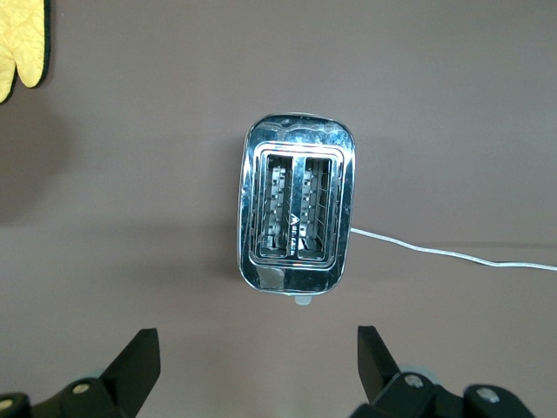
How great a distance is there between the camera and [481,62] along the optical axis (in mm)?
617

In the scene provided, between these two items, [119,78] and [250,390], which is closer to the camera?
[119,78]

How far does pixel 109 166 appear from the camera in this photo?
0.625 m

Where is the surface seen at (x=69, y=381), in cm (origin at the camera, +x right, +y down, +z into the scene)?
(-42.4, 34.4, 66.8)

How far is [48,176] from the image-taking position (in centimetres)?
62.4

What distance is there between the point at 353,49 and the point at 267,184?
329 mm

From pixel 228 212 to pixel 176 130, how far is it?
18.0cm

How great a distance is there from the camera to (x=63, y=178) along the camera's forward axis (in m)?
0.625

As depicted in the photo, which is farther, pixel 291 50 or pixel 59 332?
pixel 59 332

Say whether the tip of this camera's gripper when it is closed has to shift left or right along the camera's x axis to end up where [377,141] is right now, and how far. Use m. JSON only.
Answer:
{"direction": "right", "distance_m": 0.191}

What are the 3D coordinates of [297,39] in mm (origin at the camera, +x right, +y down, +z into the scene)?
(30, -309, 607)

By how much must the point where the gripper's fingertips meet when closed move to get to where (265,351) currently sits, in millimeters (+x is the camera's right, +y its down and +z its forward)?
(-20, 222, 506)

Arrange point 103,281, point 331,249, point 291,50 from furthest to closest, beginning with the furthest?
point 103,281 → point 291,50 → point 331,249

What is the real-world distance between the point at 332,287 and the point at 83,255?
18.90 inches

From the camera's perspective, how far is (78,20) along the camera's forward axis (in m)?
0.597

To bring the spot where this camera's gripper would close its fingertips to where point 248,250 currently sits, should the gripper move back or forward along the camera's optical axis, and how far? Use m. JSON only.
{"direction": "forward", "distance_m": 0.303}

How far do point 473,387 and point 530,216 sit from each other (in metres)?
0.695

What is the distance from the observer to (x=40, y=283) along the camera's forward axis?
645 mm

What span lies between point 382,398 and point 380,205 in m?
0.568

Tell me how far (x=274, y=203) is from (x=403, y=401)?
0.410m

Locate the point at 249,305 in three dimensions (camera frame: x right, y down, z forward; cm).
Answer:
(-6.1, 18.6, 65.9)

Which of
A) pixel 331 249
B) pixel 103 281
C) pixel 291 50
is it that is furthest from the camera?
pixel 103 281

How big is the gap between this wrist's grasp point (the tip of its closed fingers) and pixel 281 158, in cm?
34.6

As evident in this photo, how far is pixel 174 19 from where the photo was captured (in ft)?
1.968

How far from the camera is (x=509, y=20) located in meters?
0.610

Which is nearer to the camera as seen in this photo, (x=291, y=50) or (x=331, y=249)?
(x=331, y=249)

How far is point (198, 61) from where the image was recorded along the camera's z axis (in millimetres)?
608
